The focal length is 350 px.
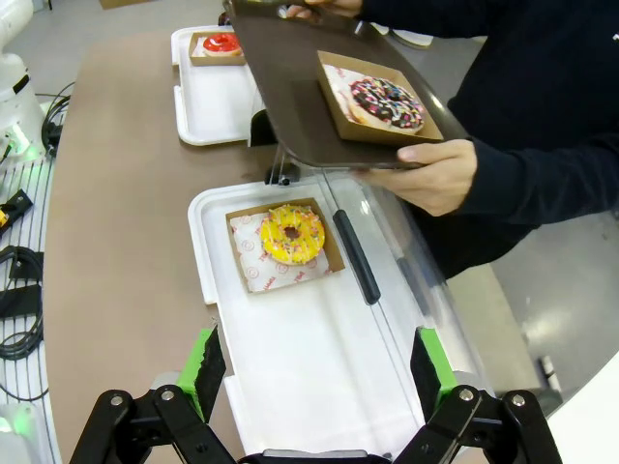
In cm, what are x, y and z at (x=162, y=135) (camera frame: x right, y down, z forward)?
(-27.7, -19.3, 59.7)

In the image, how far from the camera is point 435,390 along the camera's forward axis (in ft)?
0.35

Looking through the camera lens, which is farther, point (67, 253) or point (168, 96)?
point (168, 96)

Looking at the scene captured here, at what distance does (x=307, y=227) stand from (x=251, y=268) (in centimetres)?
9.9

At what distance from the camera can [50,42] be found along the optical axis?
1983mm

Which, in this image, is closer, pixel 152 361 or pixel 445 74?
pixel 152 361

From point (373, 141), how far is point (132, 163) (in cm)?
42.9

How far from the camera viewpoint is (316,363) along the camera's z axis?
17.43 inches

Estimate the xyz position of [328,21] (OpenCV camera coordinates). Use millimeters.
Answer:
(33, -385, 536)

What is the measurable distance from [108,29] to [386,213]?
2.88m

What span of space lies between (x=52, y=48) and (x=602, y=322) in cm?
453.4

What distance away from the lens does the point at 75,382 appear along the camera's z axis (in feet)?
1.19

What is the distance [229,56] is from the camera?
2.325 ft

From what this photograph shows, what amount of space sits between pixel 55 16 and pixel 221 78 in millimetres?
3270

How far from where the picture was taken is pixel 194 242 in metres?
0.47

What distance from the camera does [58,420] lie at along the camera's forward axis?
33.0 centimetres

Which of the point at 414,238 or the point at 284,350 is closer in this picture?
the point at 284,350

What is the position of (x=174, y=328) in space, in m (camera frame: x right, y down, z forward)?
(-0.181, 0.119, 0.434)

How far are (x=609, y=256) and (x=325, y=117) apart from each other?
2.95m

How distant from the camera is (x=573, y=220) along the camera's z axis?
2149 millimetres

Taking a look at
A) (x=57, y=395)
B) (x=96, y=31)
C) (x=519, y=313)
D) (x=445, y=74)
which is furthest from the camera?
(x=445, y=74)

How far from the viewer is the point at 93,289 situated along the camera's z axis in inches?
17.05

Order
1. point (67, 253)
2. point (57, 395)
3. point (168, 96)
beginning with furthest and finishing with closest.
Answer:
point (168, 96)
point (67, 253)
point (57, 395)
